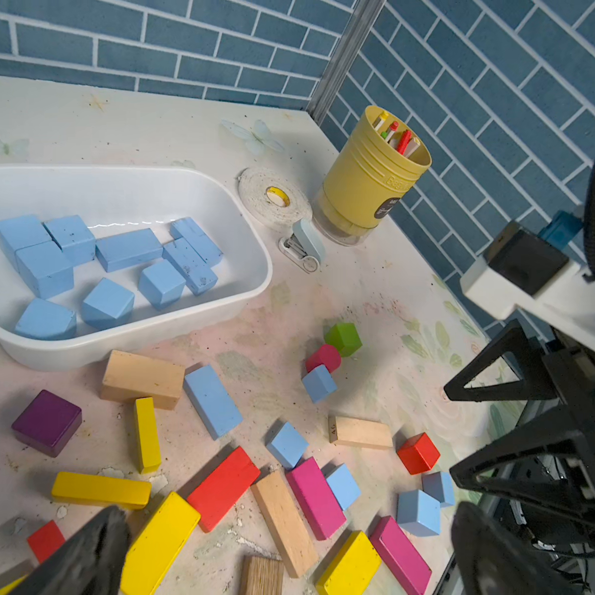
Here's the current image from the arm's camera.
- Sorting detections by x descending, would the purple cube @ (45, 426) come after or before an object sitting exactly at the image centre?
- After
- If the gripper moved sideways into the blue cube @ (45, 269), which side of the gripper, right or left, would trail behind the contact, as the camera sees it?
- Right
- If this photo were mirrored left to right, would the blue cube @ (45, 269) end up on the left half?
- No
